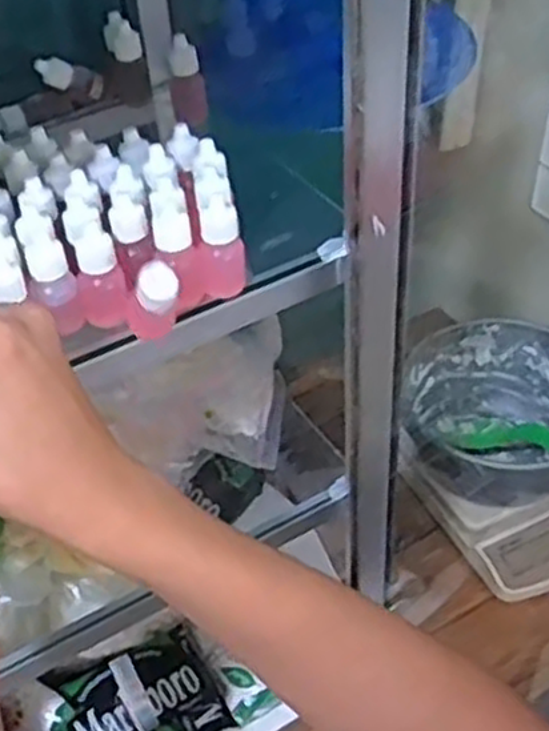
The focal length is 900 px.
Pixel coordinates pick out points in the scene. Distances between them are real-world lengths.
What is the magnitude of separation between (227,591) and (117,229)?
18.5 cm

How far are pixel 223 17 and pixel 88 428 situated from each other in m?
0.375

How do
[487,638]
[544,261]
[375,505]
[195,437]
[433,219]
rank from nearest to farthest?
[375,505] < [195,437] < [487,638] < [544,261] < [433,219]

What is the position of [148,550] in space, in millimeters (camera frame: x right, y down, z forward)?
(-55, 81, 389)

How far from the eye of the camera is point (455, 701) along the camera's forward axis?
0.411 m

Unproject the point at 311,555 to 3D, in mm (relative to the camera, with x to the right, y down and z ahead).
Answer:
(32, 168, 784)

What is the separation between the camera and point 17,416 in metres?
0.366

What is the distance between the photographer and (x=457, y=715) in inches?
16.06

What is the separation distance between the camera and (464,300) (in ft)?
3.653

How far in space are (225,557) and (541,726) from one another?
0.173 metres

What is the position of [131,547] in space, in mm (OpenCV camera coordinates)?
(-62, 80, 387)

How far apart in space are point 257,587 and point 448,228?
740 mm

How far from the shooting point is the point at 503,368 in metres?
0.943

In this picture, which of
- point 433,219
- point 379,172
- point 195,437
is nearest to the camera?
point 379,172

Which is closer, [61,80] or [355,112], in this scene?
[355,112]

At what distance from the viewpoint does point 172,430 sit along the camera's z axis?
647 mm

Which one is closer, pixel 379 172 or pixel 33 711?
pixel 379 172

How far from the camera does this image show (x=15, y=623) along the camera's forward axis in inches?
27.64

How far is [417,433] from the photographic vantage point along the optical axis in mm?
815

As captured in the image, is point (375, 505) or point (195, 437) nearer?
point (375, 505)

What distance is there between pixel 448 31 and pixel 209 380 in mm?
282

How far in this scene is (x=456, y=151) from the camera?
0.990 metres

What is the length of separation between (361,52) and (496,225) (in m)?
0.649
